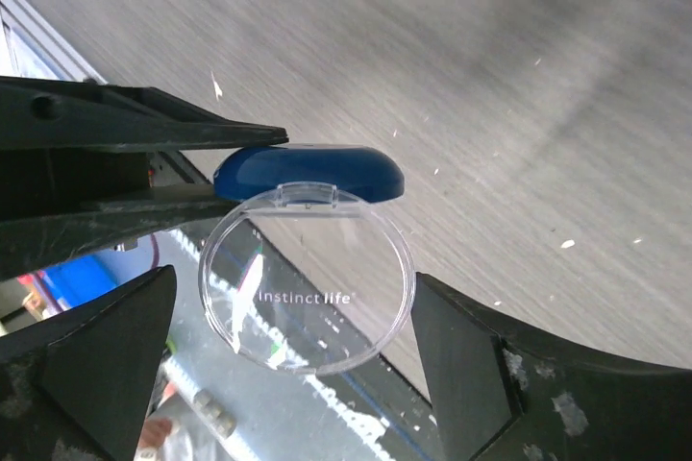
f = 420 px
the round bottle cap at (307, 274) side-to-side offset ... 0.7 centimetres to the right
